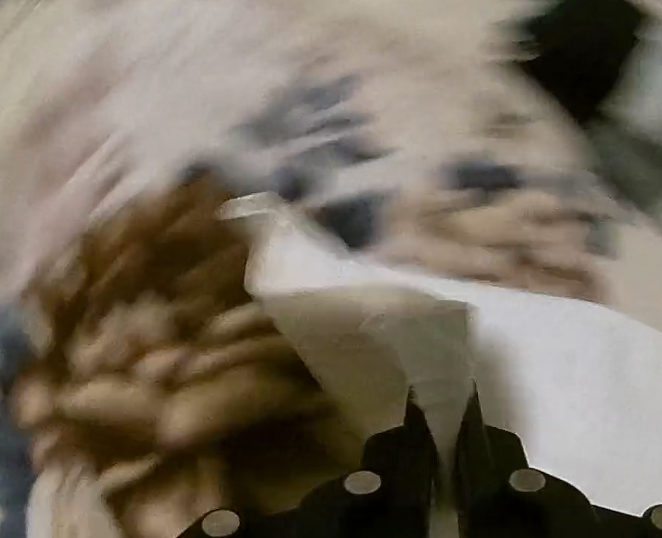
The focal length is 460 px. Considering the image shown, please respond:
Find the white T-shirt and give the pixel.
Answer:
[596, 384]

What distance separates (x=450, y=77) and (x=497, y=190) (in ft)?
0.26

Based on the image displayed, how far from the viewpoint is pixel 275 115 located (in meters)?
0.21

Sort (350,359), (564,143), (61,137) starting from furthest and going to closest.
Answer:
1. (564,143)
2. (61,137)
3. (350,359)

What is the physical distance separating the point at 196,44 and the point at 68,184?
0.327ft

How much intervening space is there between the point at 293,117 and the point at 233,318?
0.332 feet

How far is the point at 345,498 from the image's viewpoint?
0.07 m

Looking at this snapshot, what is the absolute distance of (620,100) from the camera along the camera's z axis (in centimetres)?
25.8

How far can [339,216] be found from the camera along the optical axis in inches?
7.63

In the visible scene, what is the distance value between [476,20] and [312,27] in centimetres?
12.2

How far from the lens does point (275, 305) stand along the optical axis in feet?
0.49

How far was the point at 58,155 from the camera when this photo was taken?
176 millimetres

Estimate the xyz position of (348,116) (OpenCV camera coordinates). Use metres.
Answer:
(0.007, -0.075, 0.216)

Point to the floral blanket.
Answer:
[150,362]

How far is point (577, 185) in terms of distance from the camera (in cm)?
23.5

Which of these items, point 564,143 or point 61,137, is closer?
point 61,137

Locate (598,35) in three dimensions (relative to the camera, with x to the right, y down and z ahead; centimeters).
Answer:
(20.0, -18.9, 27.9)

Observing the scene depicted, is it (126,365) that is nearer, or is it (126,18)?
(126,365)

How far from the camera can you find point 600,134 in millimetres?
255
